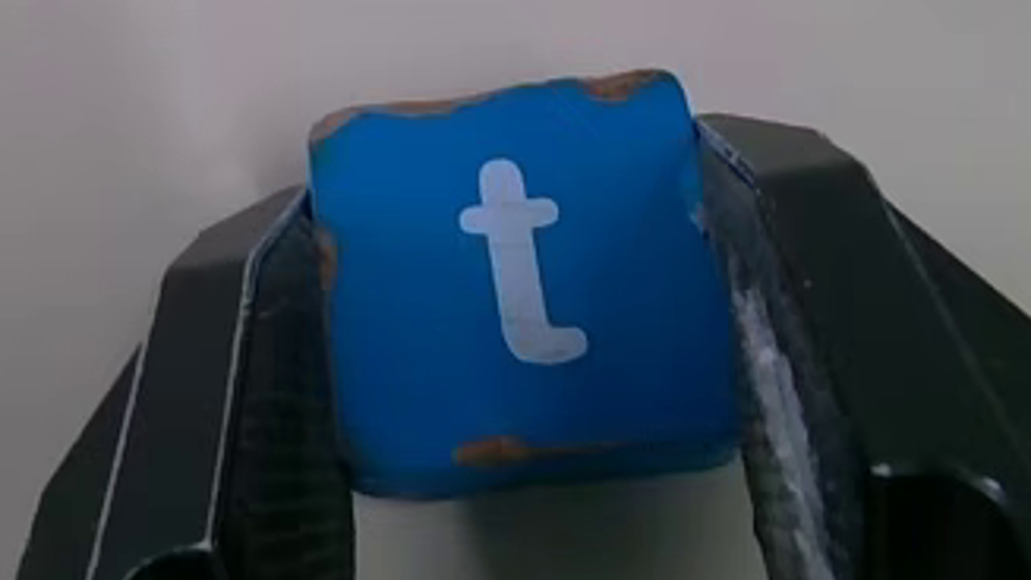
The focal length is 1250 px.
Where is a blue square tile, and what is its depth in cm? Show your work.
Position in the image: (528, 304)
Edge pixels: (501, 93), (546, 478)
Apparent size = sqrt((546 - 501)^2 + (478 - 93)^2) = 388 px
Actual size: about 3.1 cm
Depth = focal length * actual size / apparent size = 1250 * 3.1 / 388 = 10.0 cm
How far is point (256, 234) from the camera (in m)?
0.090
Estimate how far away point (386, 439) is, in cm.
9.5
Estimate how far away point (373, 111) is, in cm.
10.6
